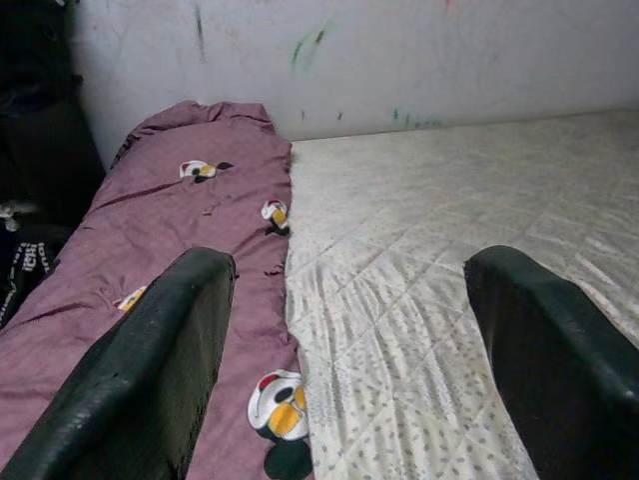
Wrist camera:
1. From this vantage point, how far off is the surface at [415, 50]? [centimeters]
121.6 cm
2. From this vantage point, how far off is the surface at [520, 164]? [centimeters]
104.9 cm
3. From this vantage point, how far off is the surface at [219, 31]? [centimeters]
114.6 cm
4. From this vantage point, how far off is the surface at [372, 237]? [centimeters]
80.4 cm
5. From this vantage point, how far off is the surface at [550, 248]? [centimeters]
73.8 cm
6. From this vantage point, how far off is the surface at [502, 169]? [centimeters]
102.6 cm
